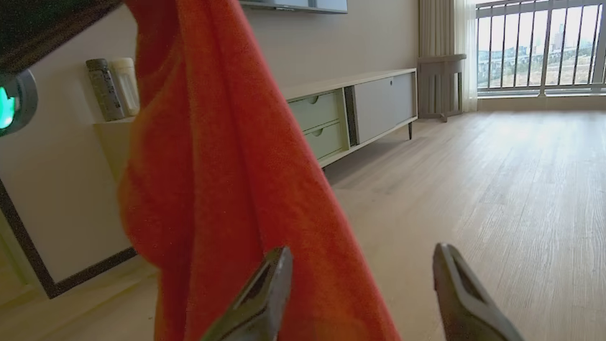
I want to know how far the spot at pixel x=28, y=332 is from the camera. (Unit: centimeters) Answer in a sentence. The spot at pixel x=28, y=332 appears at a camera distance of 116.8 centimeters.
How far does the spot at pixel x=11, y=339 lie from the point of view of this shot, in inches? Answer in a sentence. The range from the camera to the spot at pixel x=11, y=339 is 45.0 inches.
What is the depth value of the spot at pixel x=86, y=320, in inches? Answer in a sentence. The spot at pixel x=86, y=320 has a depth from the camera of 45.7 inches.
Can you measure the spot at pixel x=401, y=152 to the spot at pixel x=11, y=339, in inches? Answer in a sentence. The Euclidean distance from the spot at pixel x=401, y=152 to the spot at pixel x=11, y=339 measures 81.8 inches.
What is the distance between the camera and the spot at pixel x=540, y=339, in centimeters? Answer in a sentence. The spot at pixel x=540, y=339 sits 70.7 centimeters from the camera.
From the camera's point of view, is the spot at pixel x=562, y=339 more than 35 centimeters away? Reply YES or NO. YES.
